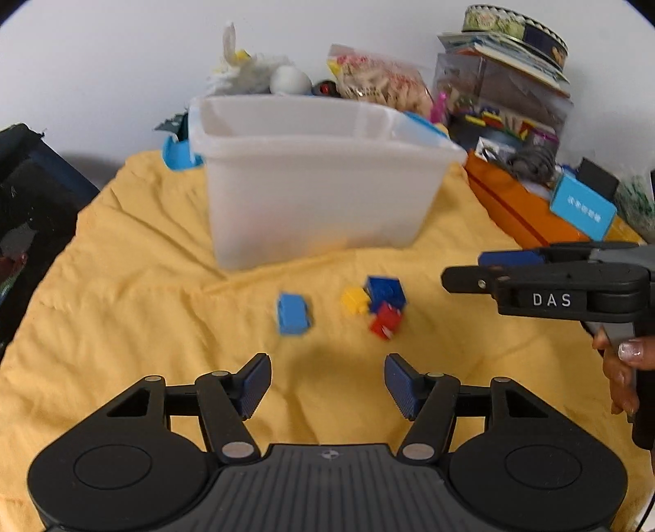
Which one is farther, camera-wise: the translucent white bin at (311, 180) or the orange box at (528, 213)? The orange box.
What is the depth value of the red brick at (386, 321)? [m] Depth: 0.235 m.
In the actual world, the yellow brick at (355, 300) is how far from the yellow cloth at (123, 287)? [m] Roughly 0.204 m.
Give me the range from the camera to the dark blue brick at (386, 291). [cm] The camera is 25.8 cm from the dark blue brick at (386, 291).
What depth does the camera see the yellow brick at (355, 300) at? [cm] Approximately 25.0 cm.
